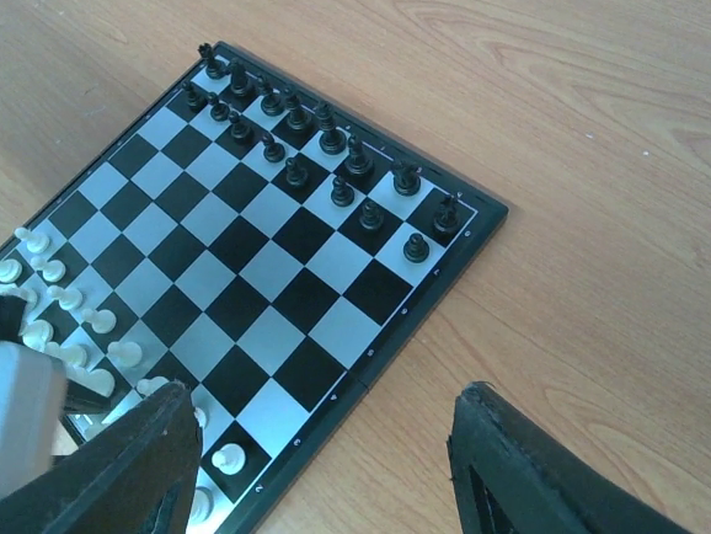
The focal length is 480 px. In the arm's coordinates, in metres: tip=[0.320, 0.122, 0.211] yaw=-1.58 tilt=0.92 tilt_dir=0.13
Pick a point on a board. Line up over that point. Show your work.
Board: at (258, 297)
Going straight down, the gripper lands at: (384, 452)
Error right in the image ≈ -0.074 m
Error up in the image ≈ 0.090 m
Image right, in the arm's axes = (cos(yaw), sin(yaw)) = (cos(-1.58), sin(-1.58)) = (-0.009, -1.000)
Image up, in the arm's axes = (-sin(yaw), cos(yaw)) = (1.000, -0.009)
Move = error right * image right + error up * image up = -0.074 * (-0.009, -1.000) + 0.090 * (1.000, -0.009) = (0.091, 0.073) m
Target = tip + move = (0.320, 0.122) + (0.091, 0.073) = (0.411, 0.195) m
Length of the move = sqrt(0.091^2 + 0.073^2) = 0.117 m
Already lined up (within 0.02 m)? 0.117 >= 0.02, so no
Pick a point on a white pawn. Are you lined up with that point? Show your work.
White pawn: at (6, 270)
Going straight down, the gripper lands at: (384, 452)
Error right in the image ≈ -0.267 m
Error up in the image ≈ 0.118 m
Image right, in the arm's axes = (cos(yaw), sin(yaw)) = (cos(-1.58), sin(-1.58)) = (-0.009, -1.000)
Image up, in the arm's axes = (-sin(yaw), cos(yaw)) = (1.000, -0.009)
Move = error right * image right + error up * image up = -0.267 * (-0.009, -1.000) + 0.118 * (1.000, -0.009) = (0.120, 0.266) m
Target = tip + move = (0.320, 0.122) + (0.120, 0.266) = (0.440, 0.388) m
Length of the move = sqrt(0.120^2 + 0.266^2) = 0.292 m
Lined up (within 0.02 m)? 0.292 >= 0.02, so no
